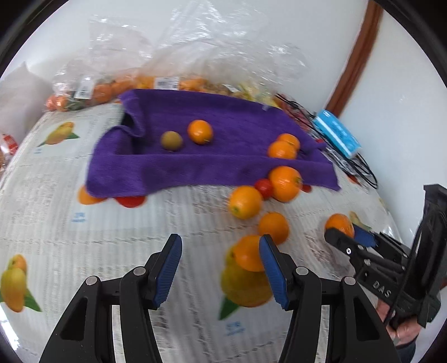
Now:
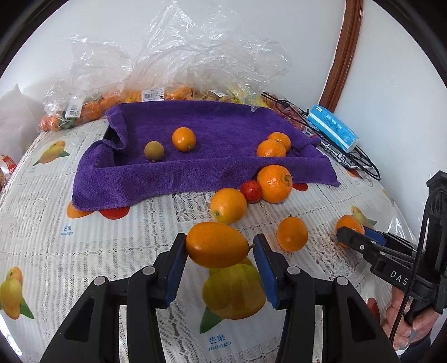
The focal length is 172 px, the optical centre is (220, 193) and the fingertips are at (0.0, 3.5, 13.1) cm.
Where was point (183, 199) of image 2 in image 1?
[201, 191]
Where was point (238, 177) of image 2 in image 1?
[253, 175]
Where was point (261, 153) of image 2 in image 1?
[273, 153]
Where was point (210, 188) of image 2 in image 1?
[226, 183]
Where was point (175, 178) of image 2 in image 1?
[196, 170]
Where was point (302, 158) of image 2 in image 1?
[311, 162]
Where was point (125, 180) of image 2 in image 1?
[145, 169]
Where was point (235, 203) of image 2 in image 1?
[254, 200]
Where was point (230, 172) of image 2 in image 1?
[246, 169]
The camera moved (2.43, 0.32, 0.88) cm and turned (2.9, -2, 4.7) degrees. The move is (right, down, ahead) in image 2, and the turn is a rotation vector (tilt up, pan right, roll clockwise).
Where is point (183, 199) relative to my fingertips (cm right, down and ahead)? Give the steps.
Same point in image 1: (201, 191)
Lens distortion: small
With the camera's turn undone = (201, 191) rotated by (-2.9, 2, -4.7) degrees = (207, 201)
Disparity in x = 207 - 183 = 24 px
Pixels from centre = 207 - 220 = -13 px
Depth = (focal length · move right - pixels from centre · move ahead) / disparity = (172 · 2.43 - (-13) · 0.88) / 24 = (417.96 - (-11.44)) / 24 = 429.4 / 24 = 17.9 cm
Right of the camera = (x - centre x) · depth / focal length = (183 - 220) · 17.9 / 172 = -3.9 cm
Down from the camera = (y - centre y) · depth / focal length = (199 - 193) · 17.9 / 172 = 0.6 cm
Offset = (right, down, depth) - fingertips = (-3.9, 0.6, 17.9) - (0.0, 3.5, 13.1) = (-3.9, -2.9, 4.8) cm
Between the fingers? no
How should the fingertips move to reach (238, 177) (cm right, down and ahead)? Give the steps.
Same point in image 1: (253, 175)
Lens distortion: small
With the camera's turn undone = (253, 175) rotated by (-2.9, 2, -4.7) degrees = (258, 181)
Disparity in x = 258 - 238 = 20 px
Pixels from centre = 258 - 220 = 38 px
Depth = (focal length · move right - pixels from centre · move ahead) / disparity = (172 · 2.43 - 38 · 0.88) / 20 = (417.96 - 33.44) / 20 = 384.52 / 20 = 19.2 cm
Right of the camera = (x - centre x) · depth / focal length = (238 - 220) · 19.2 / 172 = 2.0 cm
Down from the camera = (y - centre y) · depth / focal length = (177 - 193) · 19.2 / 172 = -1.8 cm
Offset = (right, down, depth) - fingertips = (2.0, -1.8, 19.2) - (0.0, 3.5, 13.1) = (2.0, -5.3, 6.1) cm
Between the fingers? no
